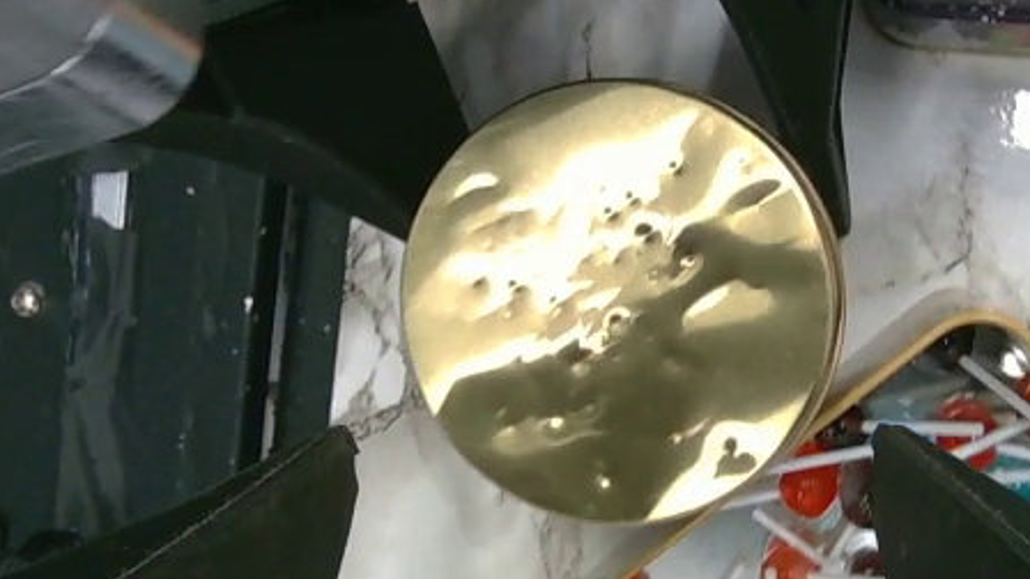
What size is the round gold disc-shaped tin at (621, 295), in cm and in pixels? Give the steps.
True size ≈ 7.9 cm
Endpoints: (621, 83), (621, 522)
Size in pixels = 522 - 83 = 439 px
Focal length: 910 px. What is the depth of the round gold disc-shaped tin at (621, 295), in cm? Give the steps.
Depth = focal length · true size / size in pixels = 910 · 7.9 / 439 = 16.4 cm
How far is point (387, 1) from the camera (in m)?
0.202
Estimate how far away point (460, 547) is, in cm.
25.2
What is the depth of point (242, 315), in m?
0.263
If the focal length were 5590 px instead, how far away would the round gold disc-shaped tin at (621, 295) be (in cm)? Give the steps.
Depth = focal length · true size / size in pixels = 5590 · 7.9 / 439 = 100.6 cm
